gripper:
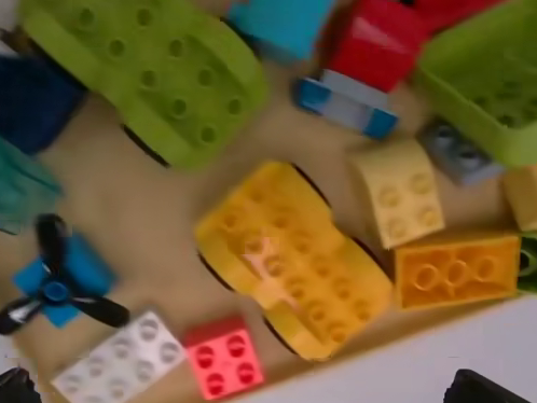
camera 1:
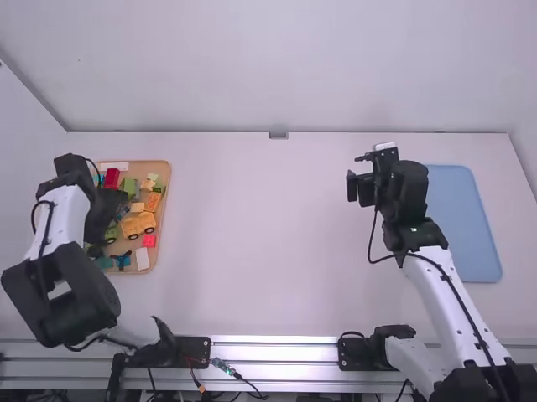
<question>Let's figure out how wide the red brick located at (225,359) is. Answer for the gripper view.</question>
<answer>0.032 m</answer>
